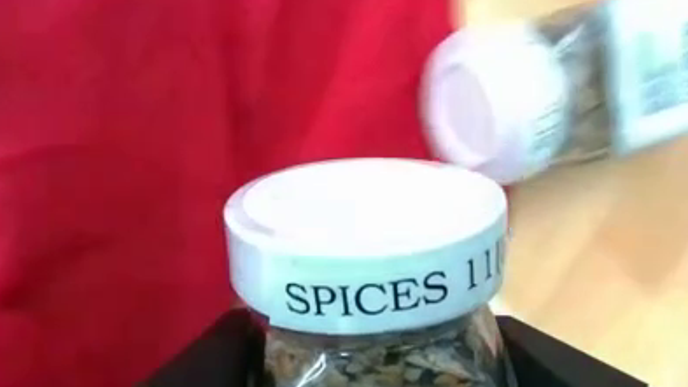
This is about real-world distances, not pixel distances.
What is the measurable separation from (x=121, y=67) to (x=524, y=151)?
10.5cm

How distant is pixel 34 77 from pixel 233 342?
0.069m

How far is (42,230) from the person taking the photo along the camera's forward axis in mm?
119

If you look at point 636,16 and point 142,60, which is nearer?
point 142,60

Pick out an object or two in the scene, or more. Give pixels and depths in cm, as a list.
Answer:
- white cap (365, 235): 8.1 cm

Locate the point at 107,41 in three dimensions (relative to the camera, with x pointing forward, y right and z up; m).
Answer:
(0.120, -0.050, 0.032)

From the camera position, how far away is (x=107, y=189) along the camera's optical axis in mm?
128

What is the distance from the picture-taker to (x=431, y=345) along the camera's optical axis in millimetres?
83

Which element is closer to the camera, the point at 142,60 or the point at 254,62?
the point at 142,60

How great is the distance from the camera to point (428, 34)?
0.182 metres

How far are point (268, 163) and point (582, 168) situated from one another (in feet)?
0.398

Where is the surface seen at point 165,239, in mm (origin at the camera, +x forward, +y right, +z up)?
(141, -46, -12)

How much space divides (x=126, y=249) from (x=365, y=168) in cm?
6.6

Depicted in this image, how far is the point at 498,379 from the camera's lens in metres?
0.086

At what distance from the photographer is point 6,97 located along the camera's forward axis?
4.22 inches

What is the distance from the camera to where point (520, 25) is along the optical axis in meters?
0.162

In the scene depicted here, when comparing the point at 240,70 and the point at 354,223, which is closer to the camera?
the point at 354,223

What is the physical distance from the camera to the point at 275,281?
0.081m
